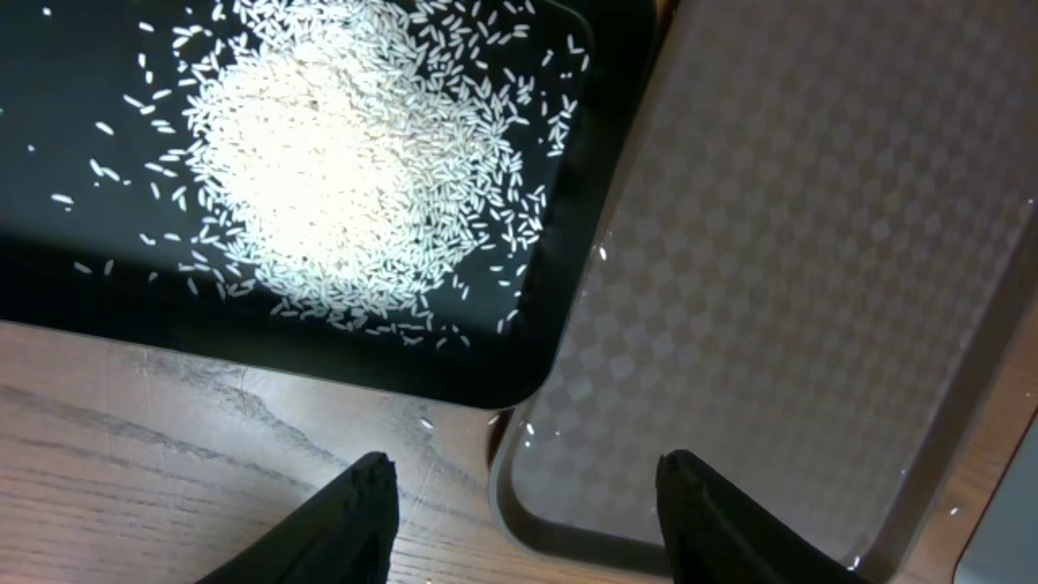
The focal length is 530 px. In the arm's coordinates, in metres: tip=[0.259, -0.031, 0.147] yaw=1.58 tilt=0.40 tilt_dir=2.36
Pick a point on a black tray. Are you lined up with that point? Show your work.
Black tray: pixel (70, 72)
Spot straight below the gripper: (424, 308)
Gap right in the picture ~ -0.126 m
Gap up in the picture ~ 0.094 m
Picture right, in the arm's axes = (cos(yaw), sin(yaw)) = (cos(1.58), sin(1.58)) = (-0.009, 1.000)
Picture up, in the arm's axes = (-sin(yaw), cos(yaw)) = (-1.000, -0.009)
Move = gap right * picture right + gap up * picture up = -0.126 * (-0.009, 1.000) + 0.094 * (-1.000, -0.009) = (-0.093, -0.127) m
Target = tip + move = (0.259, -0.031) + (-0.093, -0.127) = (0.166, -0.158) m
Length of the move = sqrt((-0.093)**2 + (-0.127)**2) = 0.157 m
Lined up (within 0.02 m)? 0.157 >= 0.02, so no
